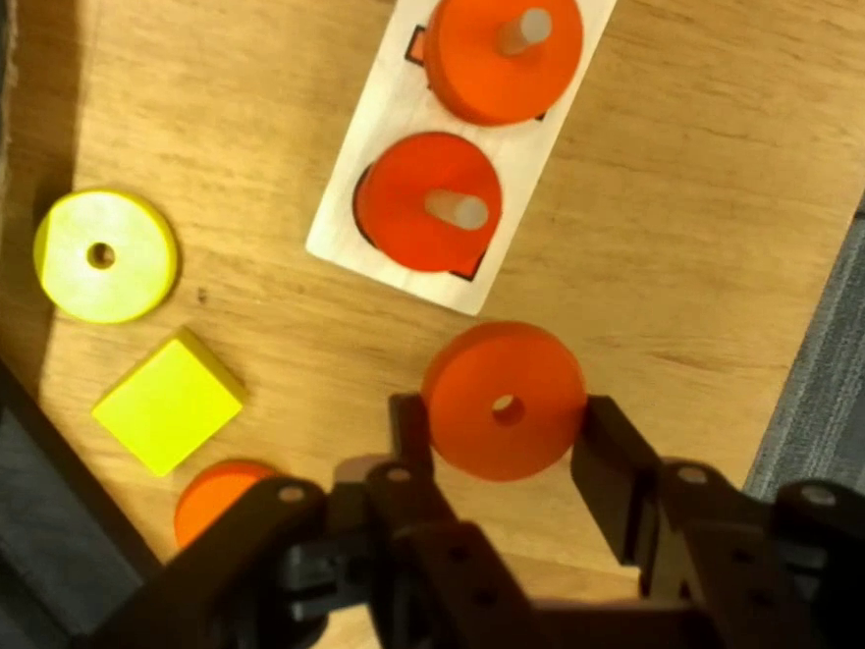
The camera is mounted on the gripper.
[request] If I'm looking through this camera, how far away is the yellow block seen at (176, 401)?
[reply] About 0.203m from the camera.
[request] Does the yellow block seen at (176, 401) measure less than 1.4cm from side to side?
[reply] Nope
